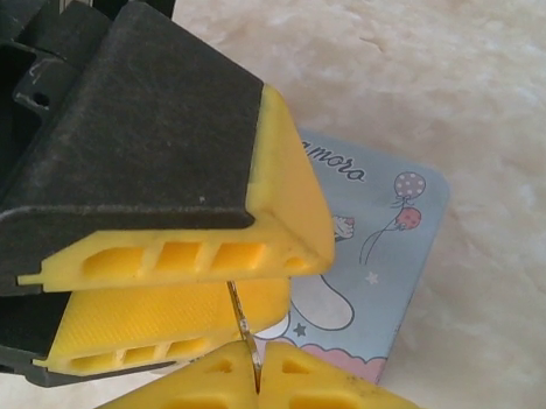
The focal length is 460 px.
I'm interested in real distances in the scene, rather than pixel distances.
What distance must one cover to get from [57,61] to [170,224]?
41 mm

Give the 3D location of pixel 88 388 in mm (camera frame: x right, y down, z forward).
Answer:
(-113, 113, 278)

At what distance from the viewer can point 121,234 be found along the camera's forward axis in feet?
0.225

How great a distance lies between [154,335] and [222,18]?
1.329 feet

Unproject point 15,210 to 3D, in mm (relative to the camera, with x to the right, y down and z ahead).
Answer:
(-34, 1, 60)

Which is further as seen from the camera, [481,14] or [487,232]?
[481,14]

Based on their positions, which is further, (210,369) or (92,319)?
(92,319)

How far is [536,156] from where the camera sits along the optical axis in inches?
12.95

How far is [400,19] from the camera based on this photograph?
42.1cm

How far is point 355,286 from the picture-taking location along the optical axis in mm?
217

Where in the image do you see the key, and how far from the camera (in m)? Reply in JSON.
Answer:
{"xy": [246, 331], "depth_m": 0.115}

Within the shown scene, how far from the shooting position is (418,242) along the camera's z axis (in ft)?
0.735

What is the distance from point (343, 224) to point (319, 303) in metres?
0.043

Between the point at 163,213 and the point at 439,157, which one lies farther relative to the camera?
the point at 439,157

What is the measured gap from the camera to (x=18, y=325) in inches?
4.10

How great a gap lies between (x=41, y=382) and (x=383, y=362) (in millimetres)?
138

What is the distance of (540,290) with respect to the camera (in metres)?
0.280

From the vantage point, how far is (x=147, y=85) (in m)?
0.082
